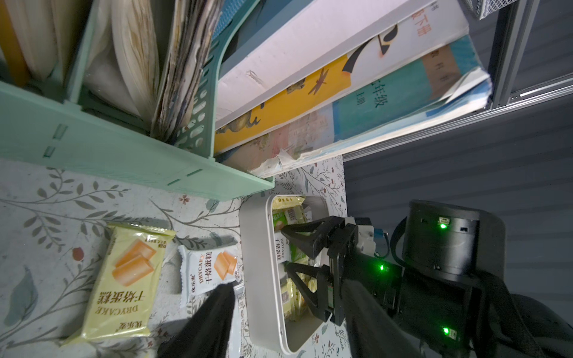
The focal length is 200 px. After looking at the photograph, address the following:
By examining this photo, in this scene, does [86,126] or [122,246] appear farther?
[122,246]

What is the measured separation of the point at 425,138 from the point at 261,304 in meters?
0.702

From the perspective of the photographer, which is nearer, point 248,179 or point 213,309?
point 213,309

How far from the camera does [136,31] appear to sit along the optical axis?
0.418 feet

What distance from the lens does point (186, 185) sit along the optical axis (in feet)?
0.662

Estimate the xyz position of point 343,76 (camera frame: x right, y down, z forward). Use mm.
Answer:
(48, -78, 165)

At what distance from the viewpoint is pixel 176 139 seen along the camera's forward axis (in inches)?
8.01

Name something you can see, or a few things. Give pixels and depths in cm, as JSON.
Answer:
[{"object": "yellow packet", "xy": [124, 278], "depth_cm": 16.0}, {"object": "white packet", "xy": [211, 269], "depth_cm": 22.0}, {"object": "mint green file organiser", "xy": [124, 154], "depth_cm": 13.7}]

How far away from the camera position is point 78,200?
0.159 metres

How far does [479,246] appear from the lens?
0.171m

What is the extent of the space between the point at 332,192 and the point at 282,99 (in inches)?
17.31

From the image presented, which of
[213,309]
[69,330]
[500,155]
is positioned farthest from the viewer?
[500,155]

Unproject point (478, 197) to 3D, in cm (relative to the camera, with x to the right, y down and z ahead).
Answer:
(51.7, 4.7, 53.6)

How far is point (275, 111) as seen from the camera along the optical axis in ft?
0.676

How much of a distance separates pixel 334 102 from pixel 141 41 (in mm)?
144

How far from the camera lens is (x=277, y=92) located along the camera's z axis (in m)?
0.205

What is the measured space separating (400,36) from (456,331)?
225 millimetres

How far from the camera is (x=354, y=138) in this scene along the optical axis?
5.73 inches
